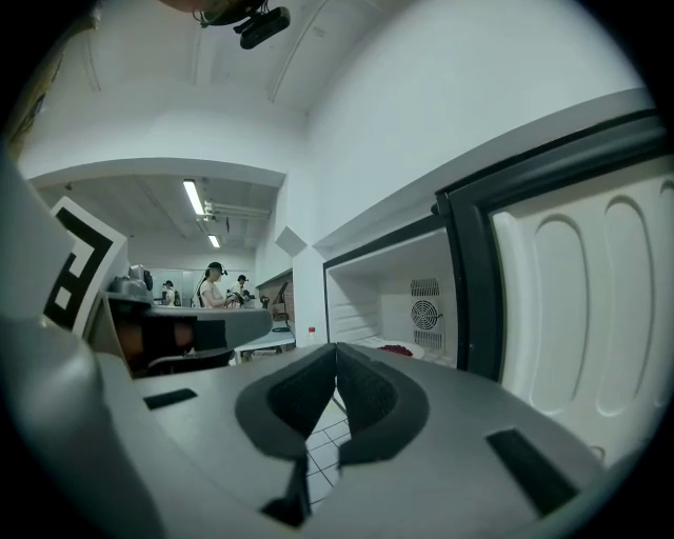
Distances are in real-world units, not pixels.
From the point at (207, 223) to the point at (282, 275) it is 9.0 feet.
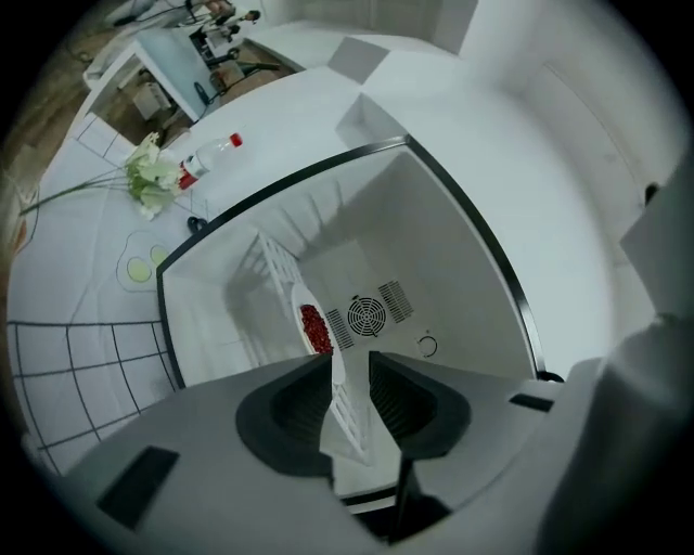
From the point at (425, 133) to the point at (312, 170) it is 1.8 feet.
